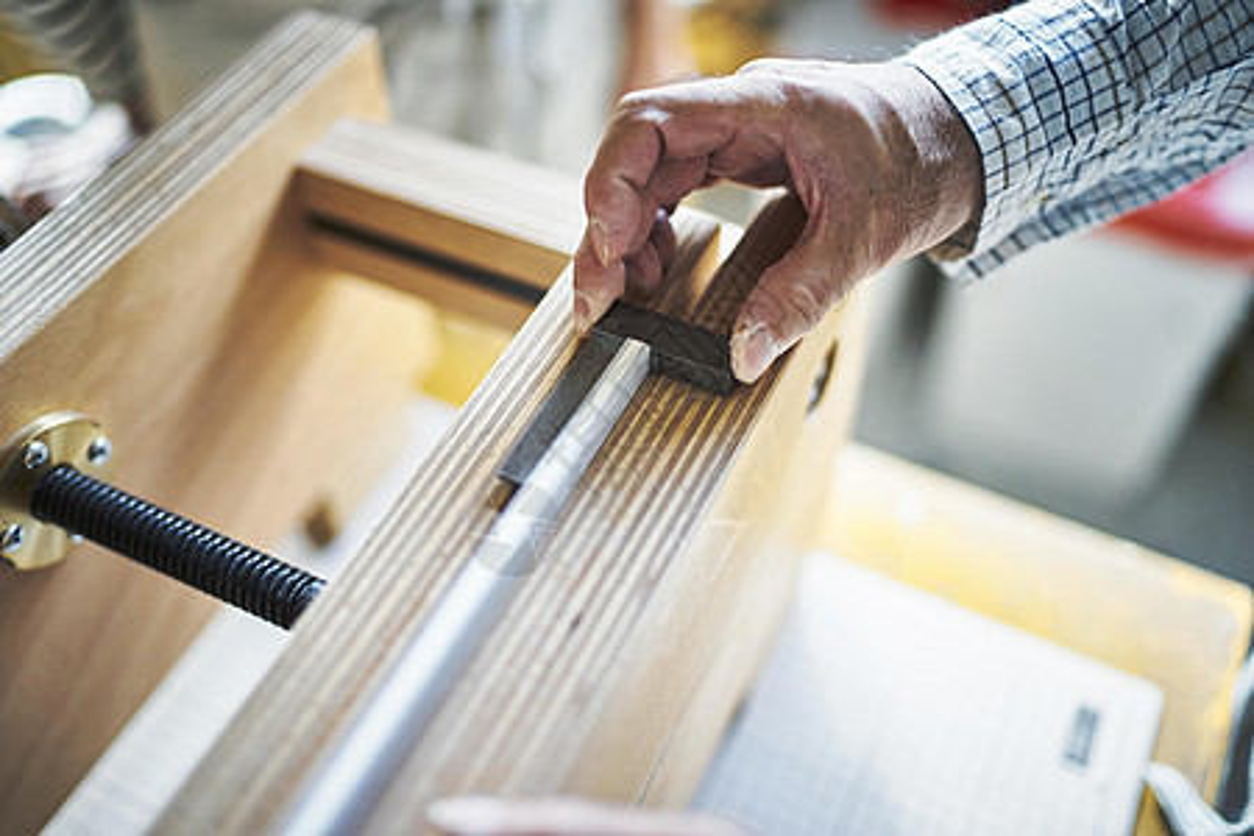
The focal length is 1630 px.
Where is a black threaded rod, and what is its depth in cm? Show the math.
Pixel: (174, 547)
Endpoints: (37, 486), (307, 603)
Span in the image = sqrt((307 - 37)^2 + (603 - 486)^2) = 294 px
True span ≈ 11.8 cm
Distance from the camera = focal length * true span / span in the image = 1630 * 11.8 / 294 = 65.4 cm
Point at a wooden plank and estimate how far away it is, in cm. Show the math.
Pixel: (441, 215)
Endpoints: (302, 174), (569, 257)
Span in the image = sqrt((569 - 302)^2 + (257 - 174)^2) = 280 px
True span ≈ 13.3 cm
Distance from the camera = focal length * true span / span in the image = 1630 * 13.3 / 280 = 77.4 cm
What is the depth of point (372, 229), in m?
0.788
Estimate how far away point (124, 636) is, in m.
0.758
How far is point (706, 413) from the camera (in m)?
0.631
